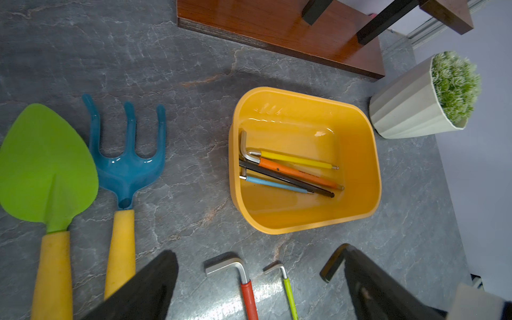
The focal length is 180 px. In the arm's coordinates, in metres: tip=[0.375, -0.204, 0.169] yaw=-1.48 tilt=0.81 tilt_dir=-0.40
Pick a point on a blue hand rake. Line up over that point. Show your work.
Blue hand rake: pixel (127, 172)
Where the gripper would land: (206, 226)
Offset right in the picture ~ -0.089 m
Offset up in the picture ~ 0.057 m
Picture right, in the arm's axes = (cos(yaw), sin(yaw)) = (cos(-1.48), sin(-1.48)) = (0.091, -0.996)
Picture up, in the arm's axes = (-sin(yaw), cos(yaw)) = (0.996, 0.091)
Move = offset right * picture right + offset up * picture up = -0.089 * (0.091, -0.996) + 0.057 * (0.996, 0.091) = (0.049, 0.094) m
New position = tip + move = (0.375, -0.204) + (0.049, 0.094) = (0.424, -0.110) m
Length of the move = sqrt(0.049**2 + 0.094**2) = 0.106 m
Lined up before moving (within 0.02 m)? 0.106 >= 0.02, so no
